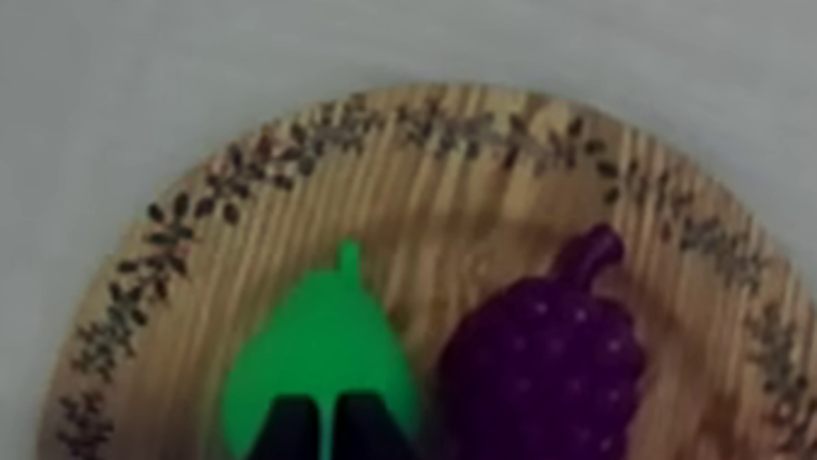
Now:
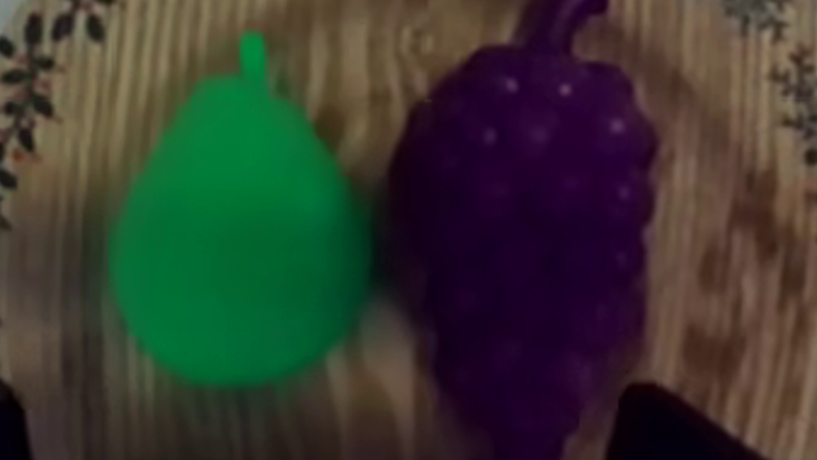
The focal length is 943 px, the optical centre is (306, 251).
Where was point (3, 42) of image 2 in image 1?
[155, 209]
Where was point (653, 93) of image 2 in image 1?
[650, 325]
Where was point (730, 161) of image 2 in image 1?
[704, 383]
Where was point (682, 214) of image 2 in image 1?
[660, 424]
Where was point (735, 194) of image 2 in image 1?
[705, 409]
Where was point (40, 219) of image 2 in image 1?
[161, 352]
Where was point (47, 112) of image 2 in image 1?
[181, 271]
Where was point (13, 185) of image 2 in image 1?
[144, 322]
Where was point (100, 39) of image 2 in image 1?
[233, 223]
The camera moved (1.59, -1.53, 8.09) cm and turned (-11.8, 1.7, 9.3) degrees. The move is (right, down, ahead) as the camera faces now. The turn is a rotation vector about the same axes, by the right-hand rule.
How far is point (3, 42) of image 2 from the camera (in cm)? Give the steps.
Same point in image 1: (155, 209)
Lens distortion: too large to triangulate
Estimated depth ≈ 27.4 cm
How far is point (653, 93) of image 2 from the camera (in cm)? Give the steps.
Same point in image 1: (650, 325)
Lens distortion: too large to triangulate
Estimated depth ≈ 27.0 cm
